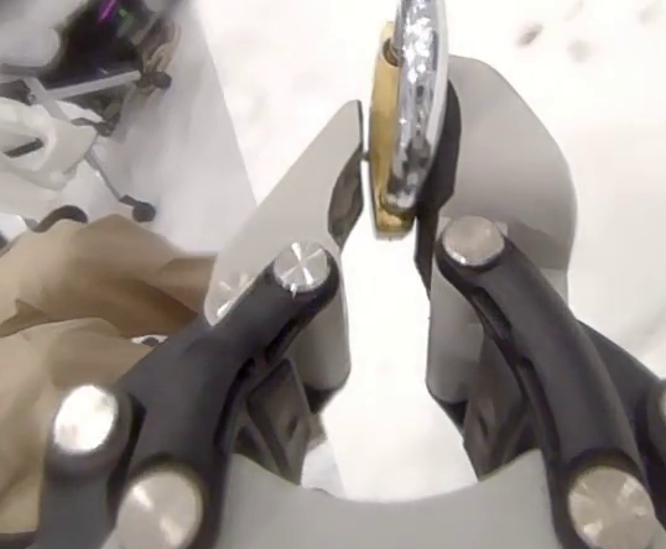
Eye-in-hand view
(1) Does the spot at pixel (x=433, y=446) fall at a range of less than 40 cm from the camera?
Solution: yes
